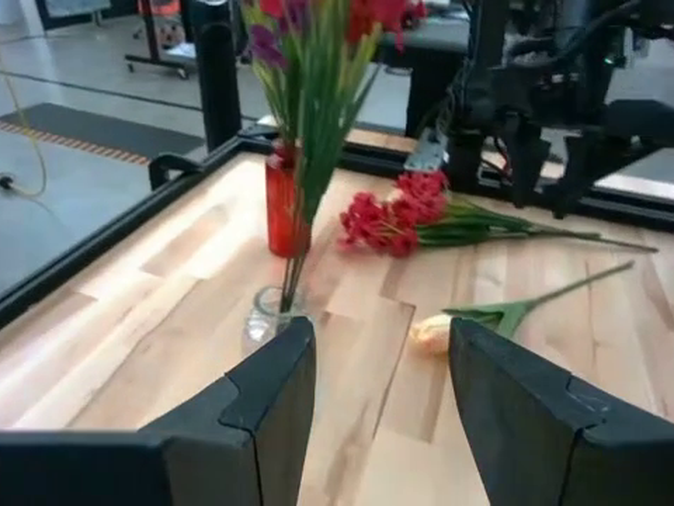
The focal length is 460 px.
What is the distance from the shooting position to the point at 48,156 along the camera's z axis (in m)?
2.646

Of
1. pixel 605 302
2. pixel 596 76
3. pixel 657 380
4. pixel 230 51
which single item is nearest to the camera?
pixel 596 76

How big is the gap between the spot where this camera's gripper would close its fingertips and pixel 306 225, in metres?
0.201

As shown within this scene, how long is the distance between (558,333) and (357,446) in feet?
0.792

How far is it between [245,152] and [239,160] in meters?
0.036

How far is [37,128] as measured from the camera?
2.950 meters

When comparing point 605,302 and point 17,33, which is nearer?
point 605,302

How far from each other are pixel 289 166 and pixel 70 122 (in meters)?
3.184

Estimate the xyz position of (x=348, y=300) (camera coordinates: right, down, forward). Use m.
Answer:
(0.013, 0.050, 0.482)

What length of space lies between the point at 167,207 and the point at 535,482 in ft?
2.028

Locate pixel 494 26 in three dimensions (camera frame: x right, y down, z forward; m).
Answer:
(0.203, -0.292, 0.581)

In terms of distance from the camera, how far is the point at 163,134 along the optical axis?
117.36 inches

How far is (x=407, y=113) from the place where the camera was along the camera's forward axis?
1.009m

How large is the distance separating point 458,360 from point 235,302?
15.71 inches

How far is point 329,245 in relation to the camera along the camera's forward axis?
22.22 inches

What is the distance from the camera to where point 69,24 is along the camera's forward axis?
4980 millimetres

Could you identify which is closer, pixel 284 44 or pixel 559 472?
pixel 559 472

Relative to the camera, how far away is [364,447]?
0.345 m

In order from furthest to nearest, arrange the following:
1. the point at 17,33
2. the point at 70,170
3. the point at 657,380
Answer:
the point at 17,33
the point at 70,170
the point at 657,380

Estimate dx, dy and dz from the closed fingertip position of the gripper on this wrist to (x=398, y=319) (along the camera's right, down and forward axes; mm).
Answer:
(50, 47, 351)

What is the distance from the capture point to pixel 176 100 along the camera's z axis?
11.264 ft

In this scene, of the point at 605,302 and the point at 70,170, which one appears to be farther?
the point at 70,170

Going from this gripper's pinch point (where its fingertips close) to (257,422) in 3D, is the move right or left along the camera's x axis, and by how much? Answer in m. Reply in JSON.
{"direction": "left", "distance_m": 0.022}

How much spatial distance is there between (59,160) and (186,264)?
257.6 cm

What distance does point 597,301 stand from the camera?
1.625 feet

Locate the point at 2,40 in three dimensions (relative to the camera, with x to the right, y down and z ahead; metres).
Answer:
(-3.331, -2.116, 4.535)

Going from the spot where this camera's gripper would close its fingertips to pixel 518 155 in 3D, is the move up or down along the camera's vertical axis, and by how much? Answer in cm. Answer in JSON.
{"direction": "up", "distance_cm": 11.4}
